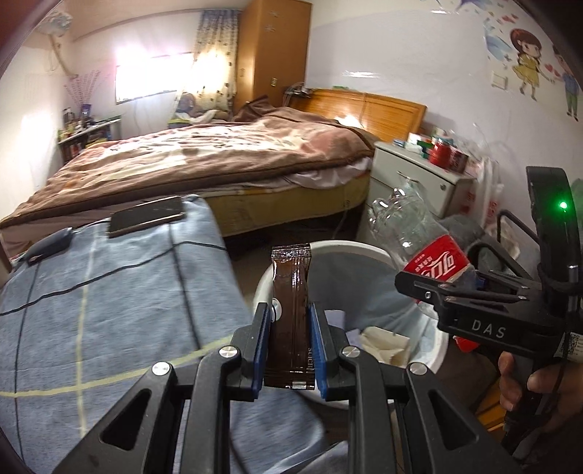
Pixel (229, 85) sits 205 cm from the camera.
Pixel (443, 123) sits 87 cm from the camera.
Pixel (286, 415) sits 15 cm from the camera.
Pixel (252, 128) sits 153 cm from the camera.
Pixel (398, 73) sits 98 cm from the camera.
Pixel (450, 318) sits 9 cm from the camera.
